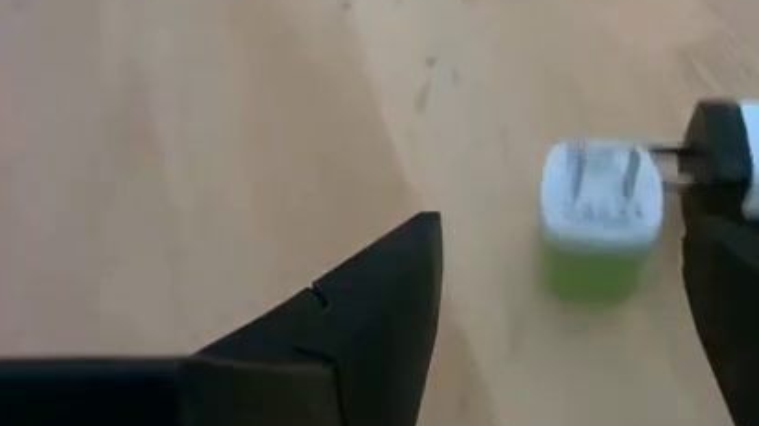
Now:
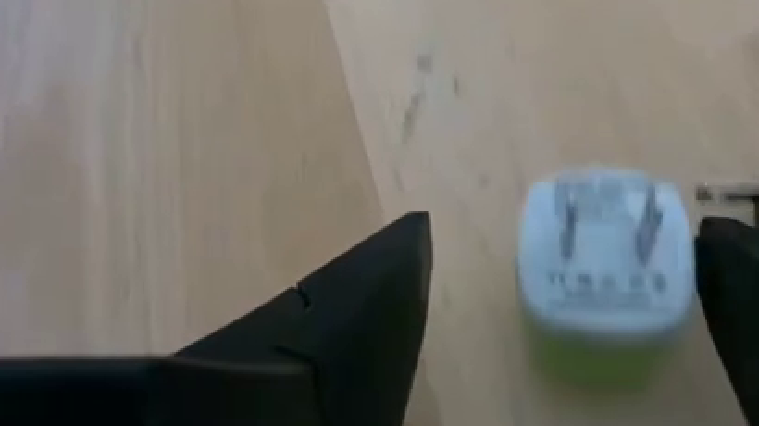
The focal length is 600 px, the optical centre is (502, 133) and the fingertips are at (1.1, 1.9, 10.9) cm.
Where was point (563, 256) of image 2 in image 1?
[573, 195]
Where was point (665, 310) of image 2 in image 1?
[644, 227]
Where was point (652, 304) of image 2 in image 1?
[634, 224]
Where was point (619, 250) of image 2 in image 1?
[611, 191]
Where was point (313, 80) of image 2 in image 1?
[343, 75]
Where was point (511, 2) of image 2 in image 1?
[497, 18]
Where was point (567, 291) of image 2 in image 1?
[575, 217]
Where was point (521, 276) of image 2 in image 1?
[542, 207]
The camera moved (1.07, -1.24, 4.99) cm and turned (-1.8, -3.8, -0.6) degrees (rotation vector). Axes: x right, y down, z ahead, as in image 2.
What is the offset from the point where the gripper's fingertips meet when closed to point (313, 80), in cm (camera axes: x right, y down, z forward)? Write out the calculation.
Match in image 1: (343, 75)
Lens distortion: small
With the camera's turn undone = (343, 75) rotated by (1.8, 3.8, 0.6) degrees = (385, 55)
Parallax in x = 385 - 313 = 72 px
Pixels from centre = 385 - 502 = -117 px
Depth = (focal length * move right - pixels from centre * move ahead) / parallax = (600 * 1.07 - (-117) * 4.99) / 72 = (642 - (-583.83)) / 72 = 1225.83 / 72 = 17.0 cm
Right of the camera = (x - centre x) * depth / focal length = (313 - 502) * 17.0 / 600 = -5.4 cm
Down from the camera = (y - centre y) * depth / focal length = (80 - 133) * 17.0 / 600 = -1.5 cm
From the fingertips = (right, down, depth) - fingertips = (-5.4, -1.5, 17.0) - (1.1, 1.9, 10.9) = (-6.5, -3.4, 6.1) cm
Between the fingers? no
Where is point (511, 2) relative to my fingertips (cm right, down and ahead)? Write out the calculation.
Match in image 1: (497, 18)
Lens distortion: small
With the camera's turn undone = (497, 18) rotated by (1.8, 3.8, 0.6) degrees = (538, -2)
Parallax in x = 538 - 511 = 27 px
Pixels from centre = 538 - 502 = 36 px
Depth = (focal length * move right - pixels from centre * move ahead) / parallax = (600 * 1.07 - 36 * 4.99) / 27 = (642 - 179.64) / 27 = 462.36 / 27 = 17.1 cm
Right of the camera = (x - centre x) * depth / focal length = (511 - 502) * 17.1 / 600 = 0.3 cm
Down from the camera = (y - centre y) * depth / focal length = (2 - 133) * 17.1 / 600 = -3.7 cm
From the fingertips = (right, down, depth) - fingertips = (0.3, -3.7, 17.1) - (1.1, 1.9, 10.9) = (-0.8, -5.6, 6.2) cm
Between the fingers? no
